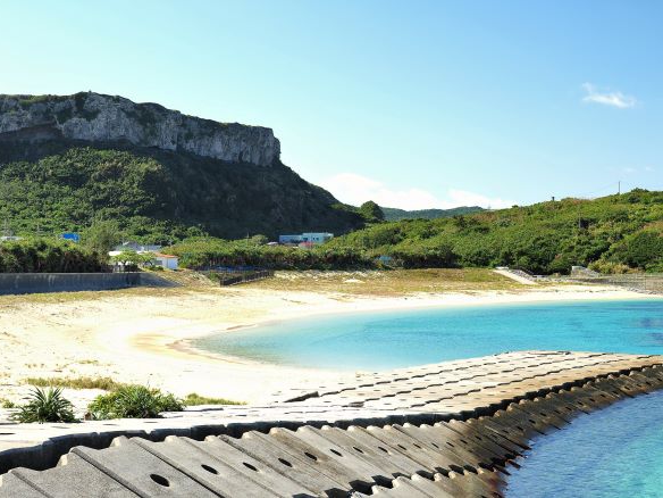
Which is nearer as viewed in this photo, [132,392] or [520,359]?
[132,392]

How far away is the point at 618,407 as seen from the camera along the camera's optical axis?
21.6 m

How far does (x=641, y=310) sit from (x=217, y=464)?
61.9m

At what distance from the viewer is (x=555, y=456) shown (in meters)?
15.9

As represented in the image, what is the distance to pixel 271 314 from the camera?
51795mm

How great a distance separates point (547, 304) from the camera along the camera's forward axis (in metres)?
71.7

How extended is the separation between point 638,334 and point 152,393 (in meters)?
38.8

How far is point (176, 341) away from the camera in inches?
1357

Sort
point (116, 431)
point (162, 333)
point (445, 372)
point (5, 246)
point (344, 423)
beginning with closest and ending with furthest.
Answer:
point (116, 431)
point (344, 423)
point (445, 372)
point (162, 333)
point (5, 246)

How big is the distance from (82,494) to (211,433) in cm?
301

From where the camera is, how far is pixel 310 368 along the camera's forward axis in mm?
26963

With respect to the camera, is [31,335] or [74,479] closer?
[74,479]

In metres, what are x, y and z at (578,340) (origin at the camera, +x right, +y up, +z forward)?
(13.79, -5.11, 41.89)

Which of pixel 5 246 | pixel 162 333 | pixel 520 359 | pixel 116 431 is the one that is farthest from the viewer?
pixel 5 246

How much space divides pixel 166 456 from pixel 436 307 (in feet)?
187

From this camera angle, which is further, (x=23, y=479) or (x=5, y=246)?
(x=5, y=246)

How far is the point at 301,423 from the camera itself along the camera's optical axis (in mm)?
11045

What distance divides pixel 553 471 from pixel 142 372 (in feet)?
42.2

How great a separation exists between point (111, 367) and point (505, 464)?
1332 centimetres

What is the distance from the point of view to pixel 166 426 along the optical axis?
8.70m

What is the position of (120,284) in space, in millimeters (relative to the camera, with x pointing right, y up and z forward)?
(-15638, -2663, 56949)

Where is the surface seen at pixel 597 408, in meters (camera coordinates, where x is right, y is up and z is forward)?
(7.48, -4.48, 21.07)

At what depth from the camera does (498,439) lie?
15755 mm
